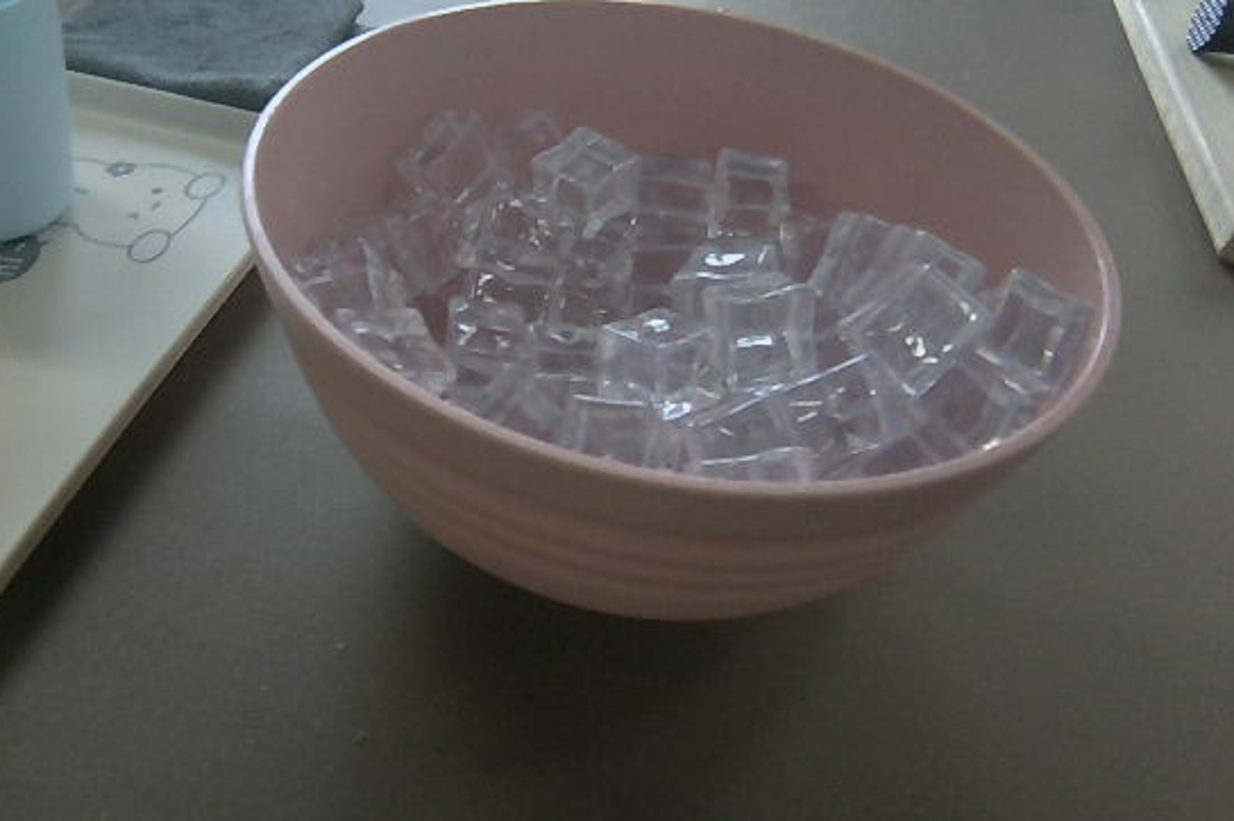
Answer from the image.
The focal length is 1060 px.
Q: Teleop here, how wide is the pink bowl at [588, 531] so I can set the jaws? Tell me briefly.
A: 6 in, roughly.
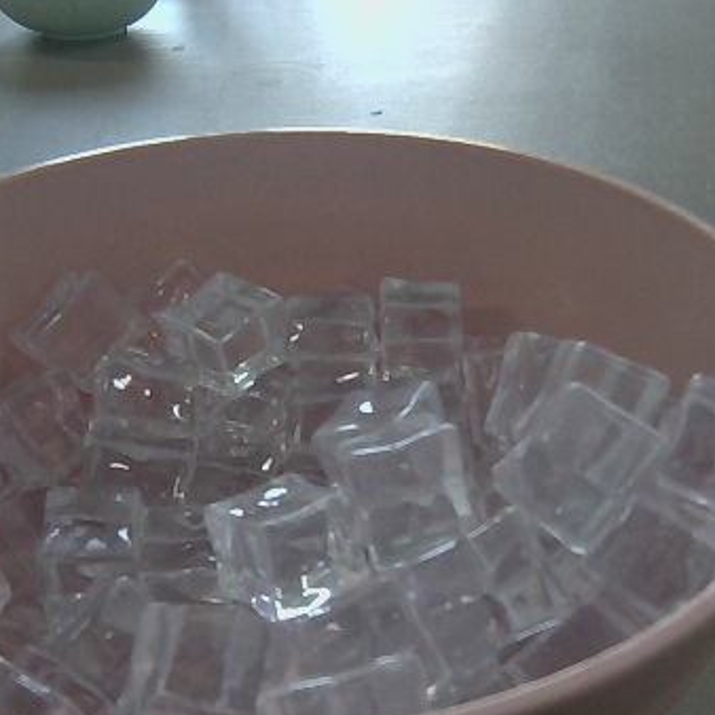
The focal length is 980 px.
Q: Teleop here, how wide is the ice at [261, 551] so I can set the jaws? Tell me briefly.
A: 1 in, roughly.
